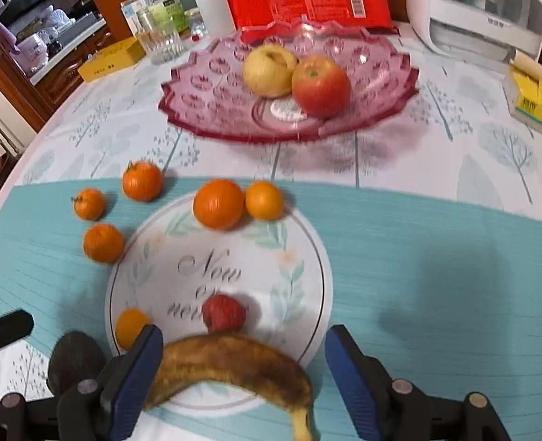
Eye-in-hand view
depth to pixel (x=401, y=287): 20 centimeters
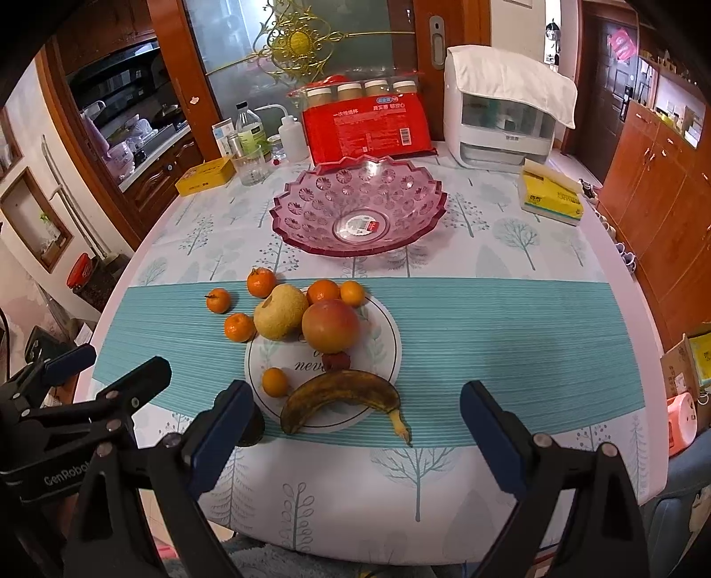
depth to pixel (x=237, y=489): 25 centimeters
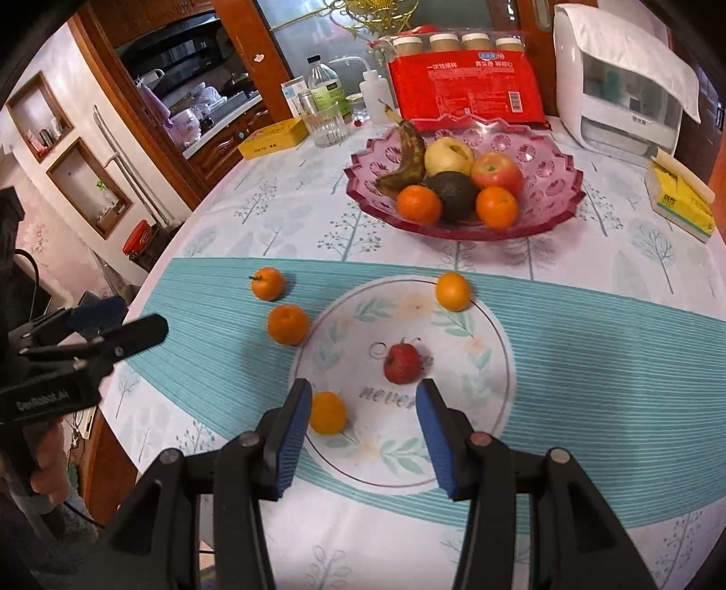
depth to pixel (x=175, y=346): 33 centimeters
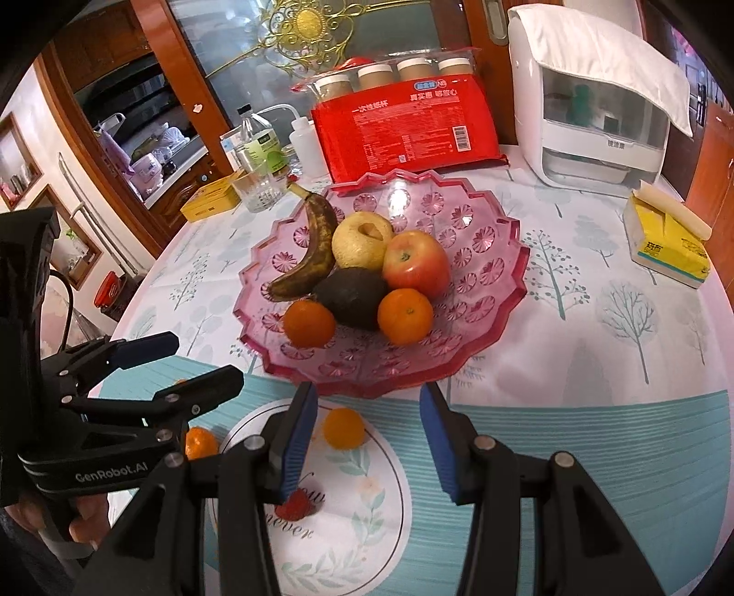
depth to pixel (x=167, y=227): 114 centimeters
